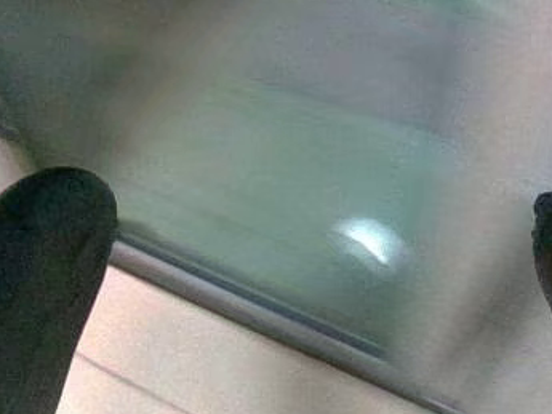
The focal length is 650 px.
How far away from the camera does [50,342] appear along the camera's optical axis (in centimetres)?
8.2

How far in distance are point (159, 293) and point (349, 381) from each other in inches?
11.17

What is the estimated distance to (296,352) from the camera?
0.872 m

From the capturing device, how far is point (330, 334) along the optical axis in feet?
2.833

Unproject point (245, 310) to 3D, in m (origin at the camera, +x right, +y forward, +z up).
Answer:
(-0.041, 0.895, -0.138)

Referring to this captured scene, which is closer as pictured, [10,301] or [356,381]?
[10,301]

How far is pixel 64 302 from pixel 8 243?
14 mm

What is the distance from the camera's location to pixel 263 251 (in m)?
0.895

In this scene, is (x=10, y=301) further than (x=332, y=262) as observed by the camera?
No

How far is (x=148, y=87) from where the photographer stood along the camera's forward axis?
0.805m

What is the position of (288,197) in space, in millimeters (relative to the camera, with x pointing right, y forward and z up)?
(16, 812, 14)

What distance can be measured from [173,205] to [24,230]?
0.869 metres

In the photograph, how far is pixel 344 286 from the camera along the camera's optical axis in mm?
858

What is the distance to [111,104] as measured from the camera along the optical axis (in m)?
0.851

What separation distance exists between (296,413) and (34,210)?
796 mm

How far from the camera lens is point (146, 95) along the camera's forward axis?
32.03 inches

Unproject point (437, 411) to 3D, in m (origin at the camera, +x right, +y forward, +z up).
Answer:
(0.199, 0.827, -0.251)

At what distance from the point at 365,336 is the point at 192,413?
9.37 inches

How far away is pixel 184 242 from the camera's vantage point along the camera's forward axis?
0.931m

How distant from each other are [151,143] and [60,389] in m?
0.807
